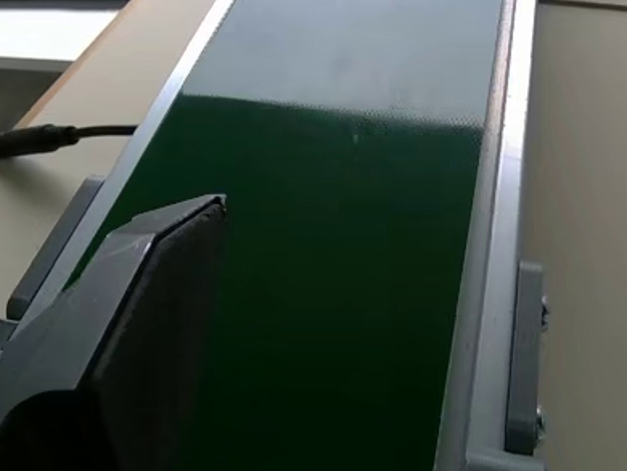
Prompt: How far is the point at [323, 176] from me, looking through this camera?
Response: 15.3 cm

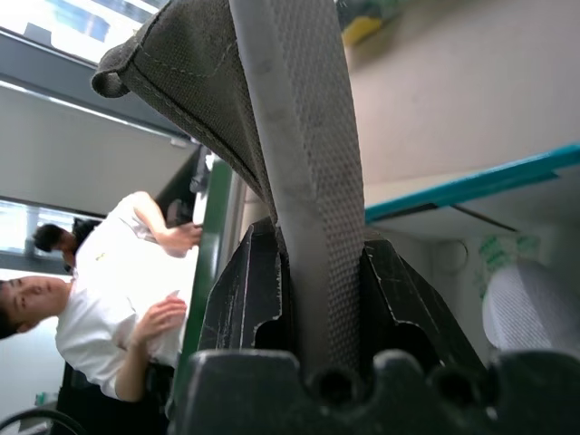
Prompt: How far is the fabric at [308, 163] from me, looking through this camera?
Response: 6.1 cm

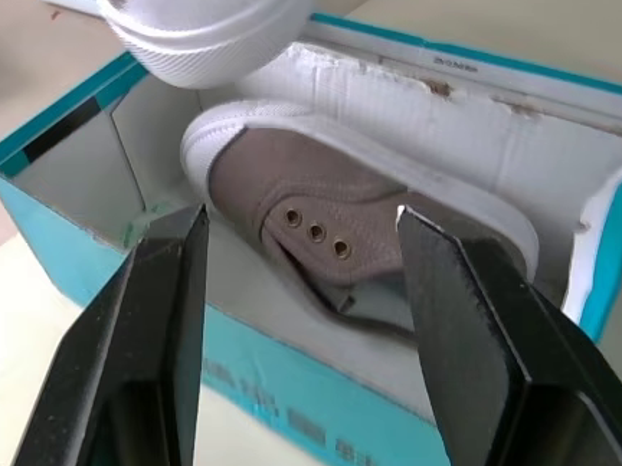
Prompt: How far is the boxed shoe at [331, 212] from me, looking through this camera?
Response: 22.9 cm

